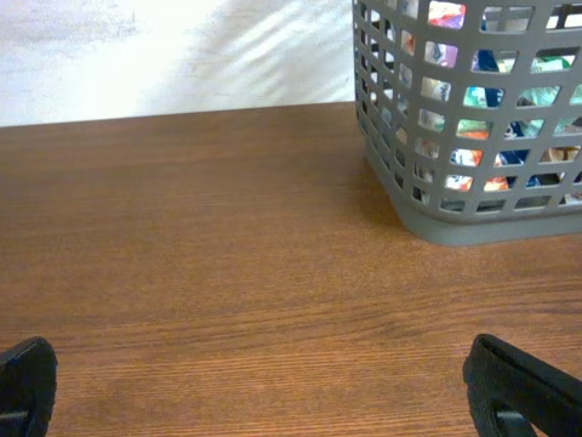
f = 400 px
Depth-wise, along the approach, the basket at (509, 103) lies in front of the fingers by 18.2 centimetres.
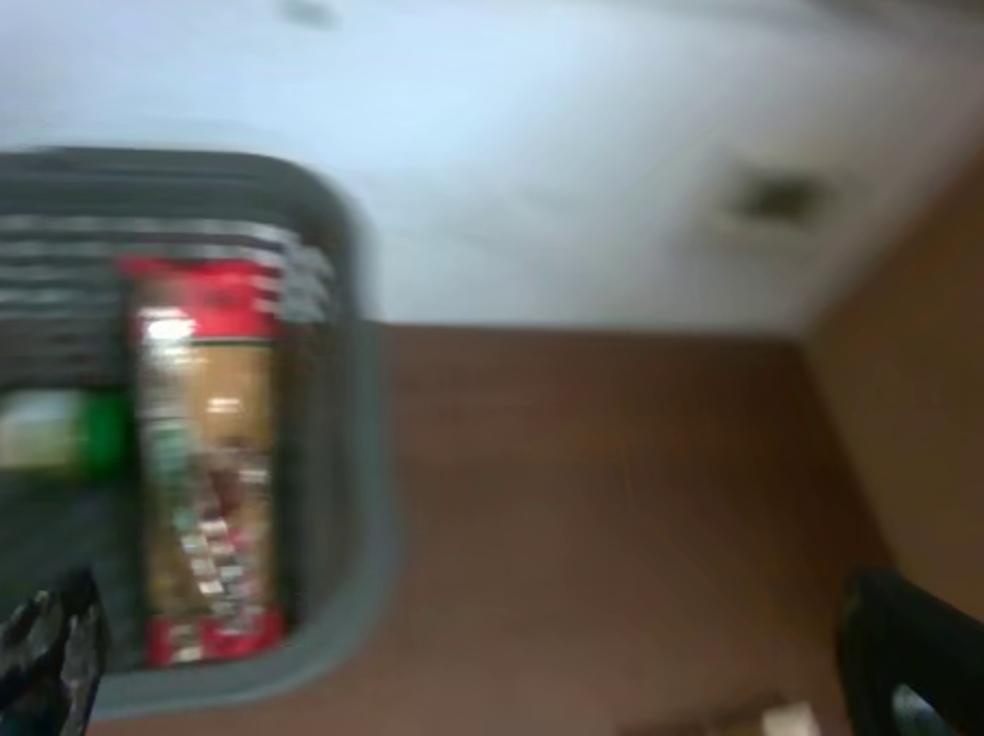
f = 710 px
Depth-wise, along the approach, the pantree pouch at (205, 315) lies in front of the fingers by 35.0 centimetres.
